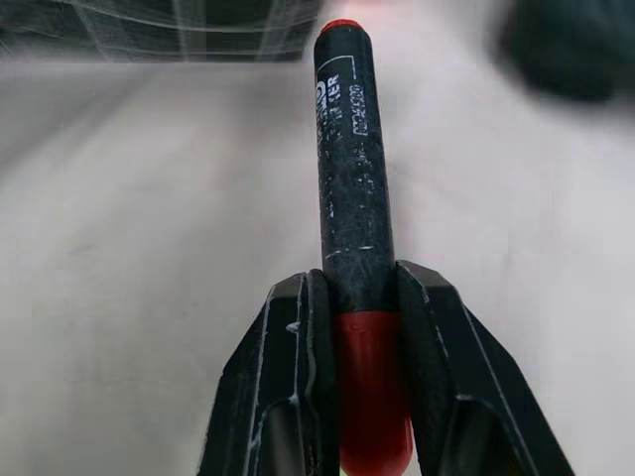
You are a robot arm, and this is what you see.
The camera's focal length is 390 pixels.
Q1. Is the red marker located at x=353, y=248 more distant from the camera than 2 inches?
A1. yes

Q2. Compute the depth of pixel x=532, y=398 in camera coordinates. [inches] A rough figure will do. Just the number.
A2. 2

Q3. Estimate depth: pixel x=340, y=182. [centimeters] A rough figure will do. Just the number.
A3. 10

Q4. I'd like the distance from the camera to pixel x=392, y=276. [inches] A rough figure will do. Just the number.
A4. 4

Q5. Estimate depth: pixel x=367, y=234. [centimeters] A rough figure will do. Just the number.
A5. 9

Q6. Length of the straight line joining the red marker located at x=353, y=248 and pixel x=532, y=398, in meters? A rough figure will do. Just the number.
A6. 0.05

